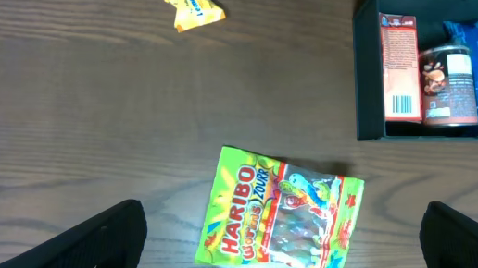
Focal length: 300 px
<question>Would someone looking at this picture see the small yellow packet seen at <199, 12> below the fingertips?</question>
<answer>no</answer>
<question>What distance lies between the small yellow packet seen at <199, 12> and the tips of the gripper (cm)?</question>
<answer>34.6 centimetres</answer>
